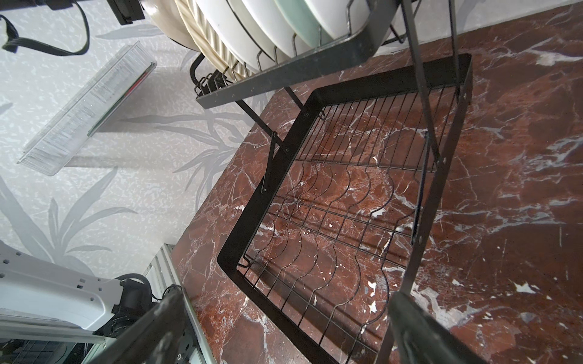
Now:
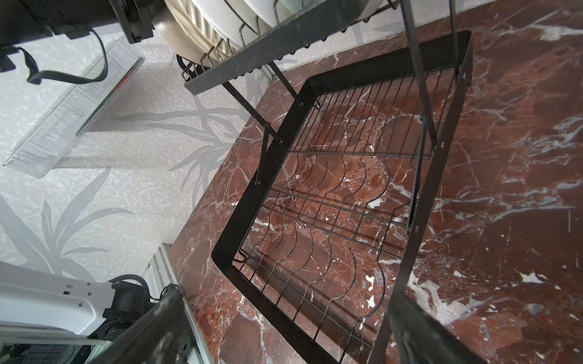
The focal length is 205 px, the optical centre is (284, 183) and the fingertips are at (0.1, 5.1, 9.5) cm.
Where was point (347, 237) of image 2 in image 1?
[350, 244]
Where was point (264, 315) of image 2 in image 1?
[269, 317]
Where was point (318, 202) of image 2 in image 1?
[323, 209]
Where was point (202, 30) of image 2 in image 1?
[220, 53]
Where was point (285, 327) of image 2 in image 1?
[290, 329]
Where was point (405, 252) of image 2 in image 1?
[409, 262]
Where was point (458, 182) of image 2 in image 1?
[457, 195]
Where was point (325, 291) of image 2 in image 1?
[328, 295]
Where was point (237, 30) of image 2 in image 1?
[255, 56]
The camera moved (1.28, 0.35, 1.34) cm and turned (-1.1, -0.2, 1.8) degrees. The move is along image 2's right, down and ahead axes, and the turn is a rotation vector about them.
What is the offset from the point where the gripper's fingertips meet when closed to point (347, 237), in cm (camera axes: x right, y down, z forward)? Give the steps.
Match in image 1: (350, 244)
Lens distortion: small
Corrected for the turn = (350, 244) rotated by (1.1, 0.2, -1.8) degrees = (352, 238)
Disparity in x = 352 − 347 = 5 px, too small to triangulate
Depth ≈ 29.0 cm
Right of the camera ≈ 8.9 cm
Down from the camera ≈ 7.2 cm
From the fingertips = (right, down, depth) − fingertips = (8.9, 7.2, 29.0) − (0.1, 5.1, 9.5) = (8.8, 2.1, 19.5) cm
Between the fingers? no
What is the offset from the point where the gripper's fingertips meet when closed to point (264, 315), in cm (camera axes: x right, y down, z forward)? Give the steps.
Match in image 1: (269, 317)
Lens distortion: small
Corrected for the turn = (269, 317) rotated by (1.1, 0.2, -1.8) degrees = (274, 312)
Disparity in x = 274 − 264 = 10 px
Pixels from centre = 274 − 284 = -10 px
Depth = (focal length × move right − pixels from centre × move ahead) / disparity = (205 × 1.28 − (-10) × 1.34) / 10 = (262.4 − (-13.4)) / 10 = 275.8 / 10 = 27.6 cm
Right of the camera ≈ -2.8 cm
Down from the camera ≈ 16.6 cm
From the fingertips = (right, down, depth) − fingertips = (-2.8, 16.6, 27.6) − (0.1, 5.1, 9.5) = (-2.9, 11.5, 18.1) cm
Between the fingers? no
